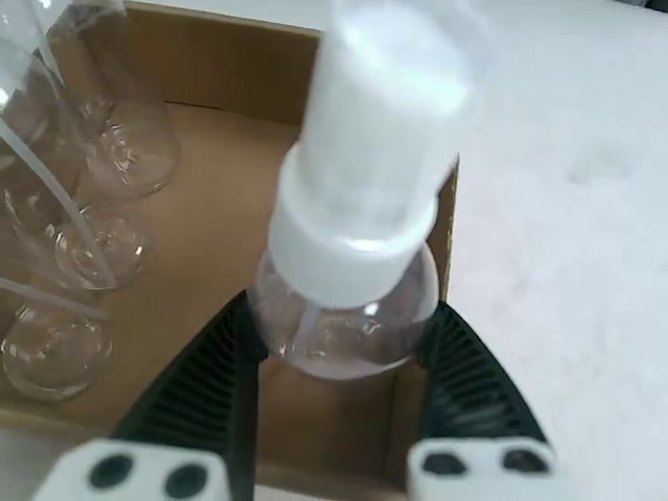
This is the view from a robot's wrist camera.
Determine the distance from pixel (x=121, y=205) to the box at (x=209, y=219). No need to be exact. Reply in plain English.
approx 37 millimetres

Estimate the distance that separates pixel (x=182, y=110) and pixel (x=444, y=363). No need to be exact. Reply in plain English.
They're about 185 millimetres apart.

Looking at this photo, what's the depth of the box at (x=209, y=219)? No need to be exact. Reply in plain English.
Looks like 207 millimetres.

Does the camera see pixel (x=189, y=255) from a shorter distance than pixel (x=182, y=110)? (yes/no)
Yes

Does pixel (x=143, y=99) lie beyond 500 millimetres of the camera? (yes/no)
No

